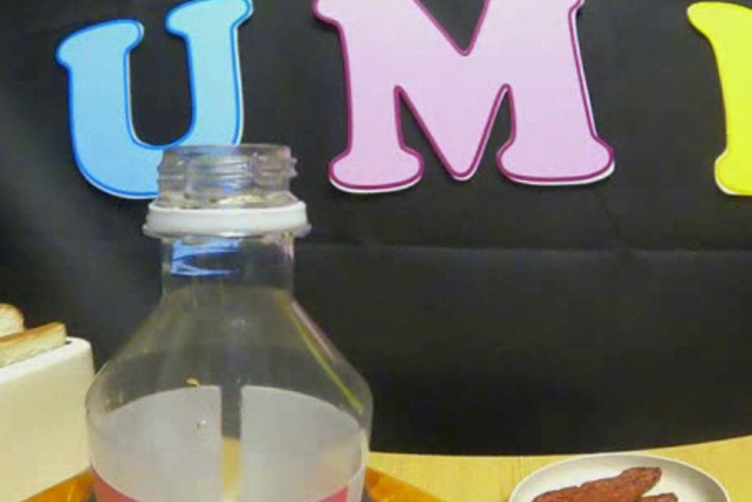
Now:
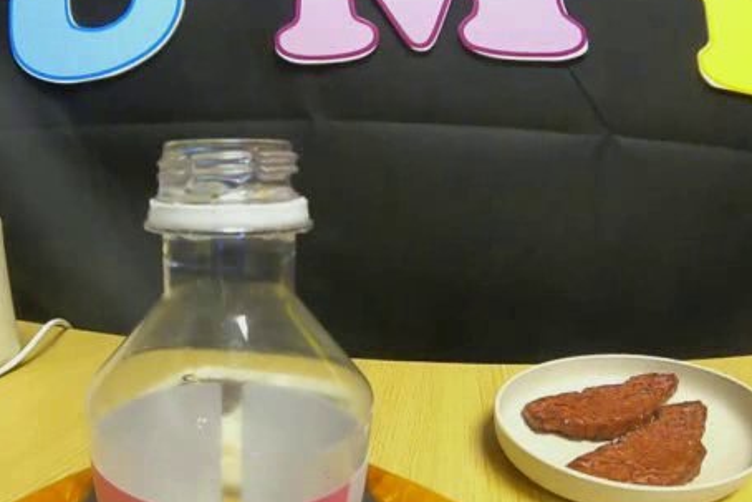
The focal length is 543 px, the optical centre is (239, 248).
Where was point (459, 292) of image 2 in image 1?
[491, 392]
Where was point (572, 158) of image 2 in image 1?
[594, 273]
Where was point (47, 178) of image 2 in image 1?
[117, 288]
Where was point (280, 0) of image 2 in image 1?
[333, 127]
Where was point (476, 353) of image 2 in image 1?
[502, 448]
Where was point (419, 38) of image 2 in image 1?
[461, 168]
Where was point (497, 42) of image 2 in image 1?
[532, 168]
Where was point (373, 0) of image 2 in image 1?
[419, 129]
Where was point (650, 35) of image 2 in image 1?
[672, 144]
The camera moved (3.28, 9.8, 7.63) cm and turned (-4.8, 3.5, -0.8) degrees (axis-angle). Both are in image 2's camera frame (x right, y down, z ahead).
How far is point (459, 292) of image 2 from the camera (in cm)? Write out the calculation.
In image 1: (491, 392)
Lens distortion: too large to triangulate
Depth ≈ 52.9 cm
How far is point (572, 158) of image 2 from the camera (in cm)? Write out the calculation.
In image 1: (594, 273)
Lens distortion: too large to triangulate
Depth ≈ 47.1 cm
